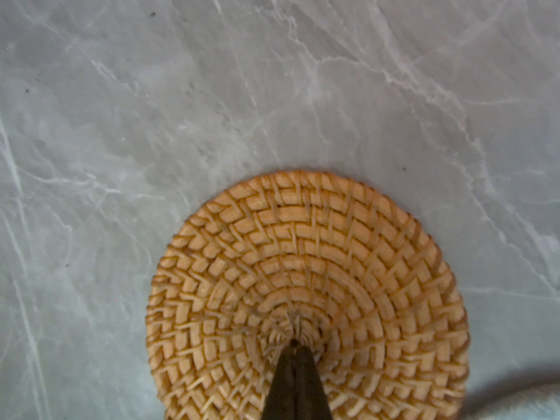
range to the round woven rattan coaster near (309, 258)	9.5 cm
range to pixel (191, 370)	10.5 cm
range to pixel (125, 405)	11.7 cm
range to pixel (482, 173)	8.9 cm
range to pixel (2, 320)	12.2 cm
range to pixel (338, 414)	9.7 cm
